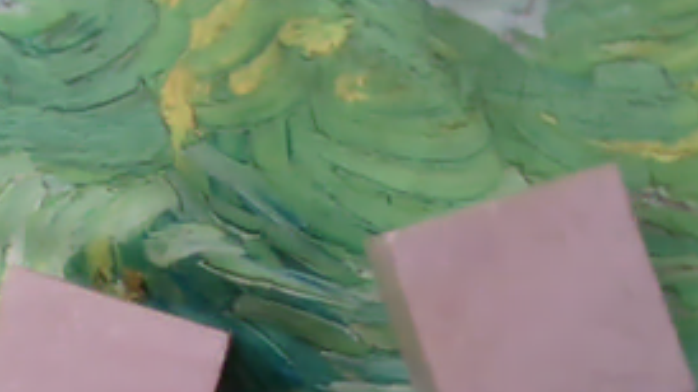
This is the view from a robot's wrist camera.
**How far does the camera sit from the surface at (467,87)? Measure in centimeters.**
Around 33 centimeters.

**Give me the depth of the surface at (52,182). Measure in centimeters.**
Close to 32 centimeters.

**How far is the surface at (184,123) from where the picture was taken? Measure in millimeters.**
I'd say 329 millimeters.

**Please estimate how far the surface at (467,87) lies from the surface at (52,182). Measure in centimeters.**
Approximately 12 centimeters.

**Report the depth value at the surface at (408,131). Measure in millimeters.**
332 millimeters or so.

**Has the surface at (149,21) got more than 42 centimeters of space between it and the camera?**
Nope.

